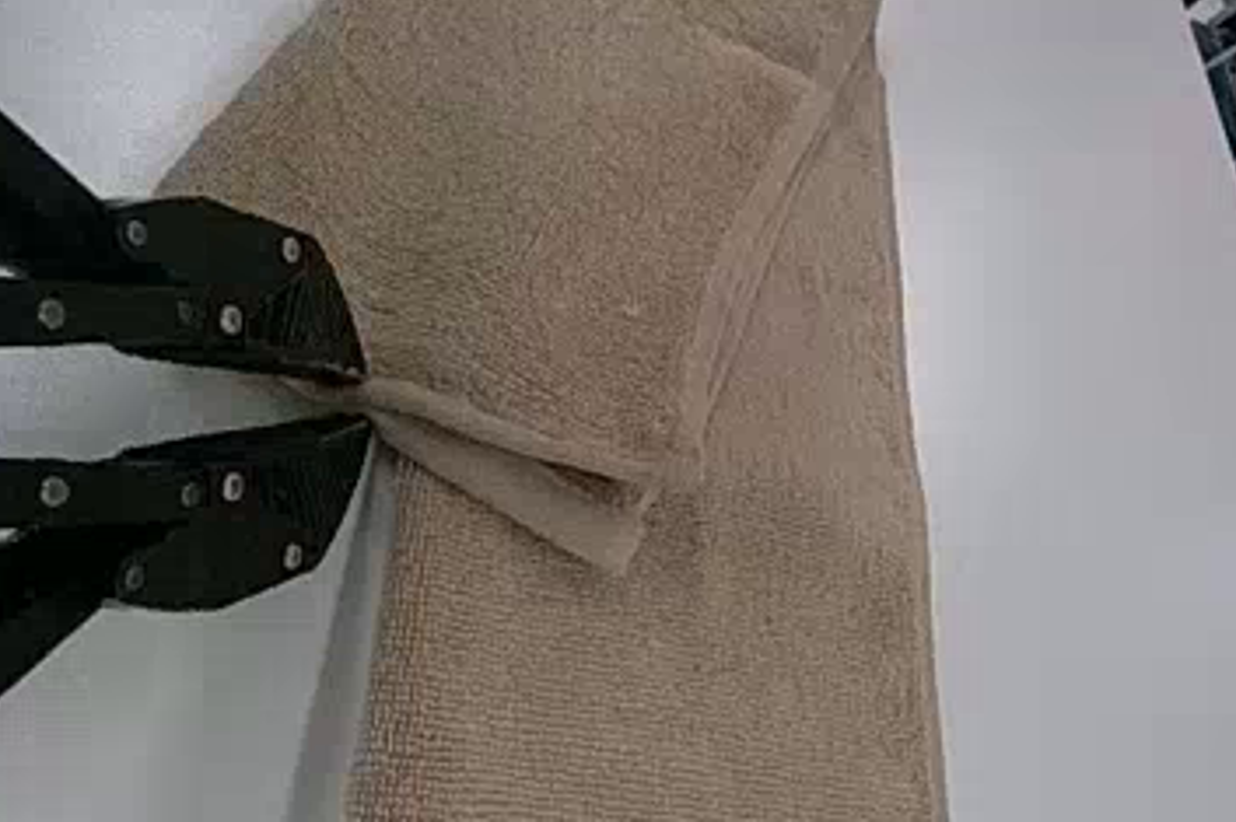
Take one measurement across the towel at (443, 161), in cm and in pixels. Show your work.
Physical span ≈ 16.5 cm
Endpoints: (250, 86), (756, 283)
Apparent span = sqrt((756 - 250)^2 + (283 - 86)^2) = 543 px
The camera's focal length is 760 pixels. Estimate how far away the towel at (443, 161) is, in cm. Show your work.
Distance from the camera = focal length * physical span / apparent span = 760 * 16.5 / 543 = 23.1 cm
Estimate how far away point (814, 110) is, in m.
0.30
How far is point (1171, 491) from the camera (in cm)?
32.1
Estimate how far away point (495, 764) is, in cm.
17.5
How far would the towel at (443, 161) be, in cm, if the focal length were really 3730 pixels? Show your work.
Distance from the camera = focal length * physical span / apparent span = 3730 * 16.5 / 543 = 113.3 cm
